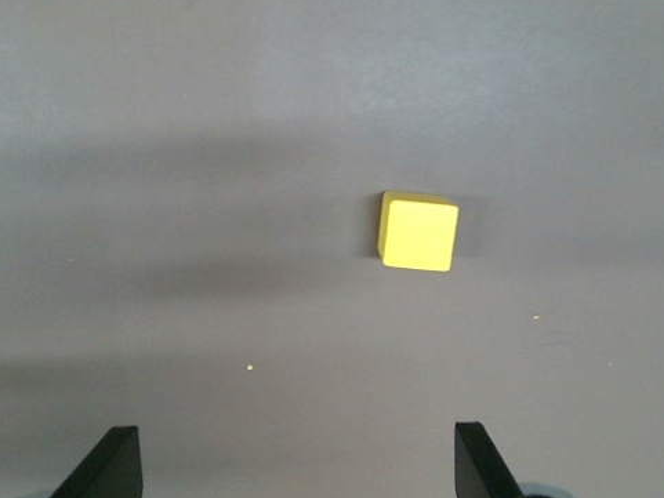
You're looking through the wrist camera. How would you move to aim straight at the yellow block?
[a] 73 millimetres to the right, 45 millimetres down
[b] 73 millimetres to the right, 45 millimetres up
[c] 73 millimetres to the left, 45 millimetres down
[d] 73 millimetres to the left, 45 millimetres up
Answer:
[b] 73 millimetres to the right, 45 millimetres up
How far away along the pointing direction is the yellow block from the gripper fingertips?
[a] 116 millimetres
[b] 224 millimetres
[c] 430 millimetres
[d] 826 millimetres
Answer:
[b] 224 millimetres
